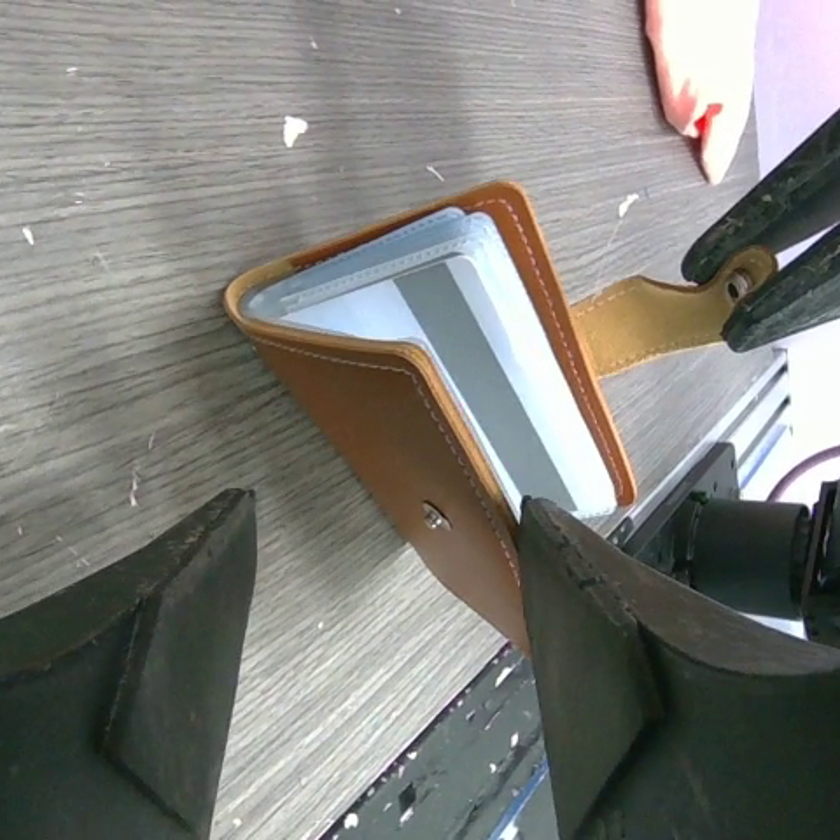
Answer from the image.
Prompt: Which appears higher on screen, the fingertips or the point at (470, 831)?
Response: the fingertips

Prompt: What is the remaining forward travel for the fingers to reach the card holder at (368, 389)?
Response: 1.9 centimetres

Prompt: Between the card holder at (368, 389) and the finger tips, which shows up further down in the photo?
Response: the finger tips

